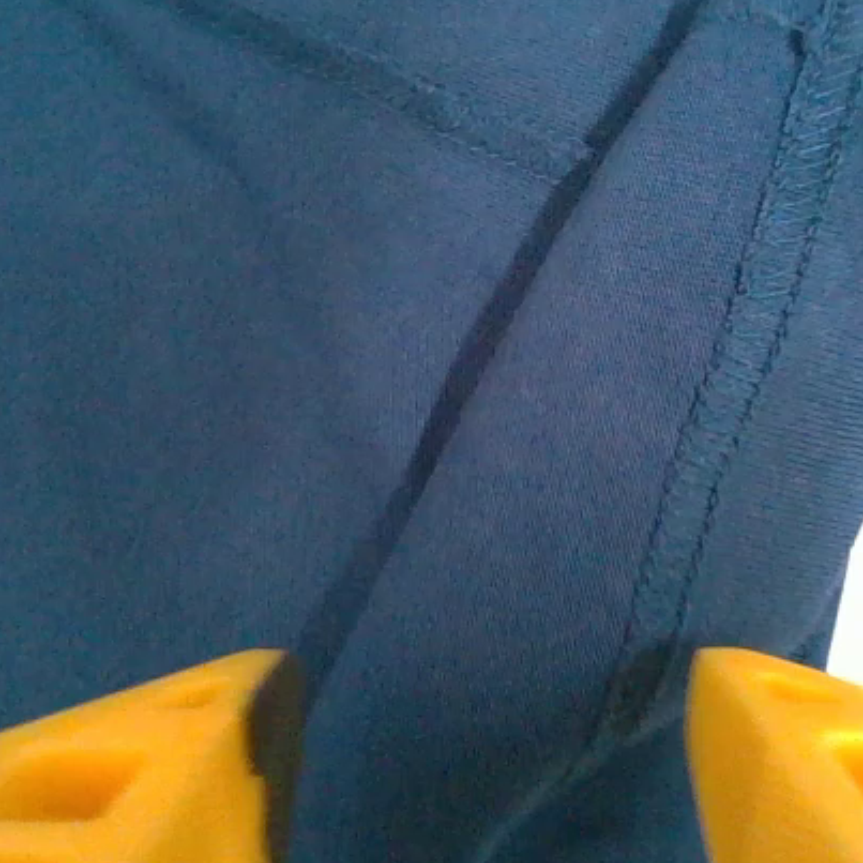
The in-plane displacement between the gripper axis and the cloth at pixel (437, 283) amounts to 0.7 cm left and 3.5 cm up.
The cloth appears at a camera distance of 11.1 cm.
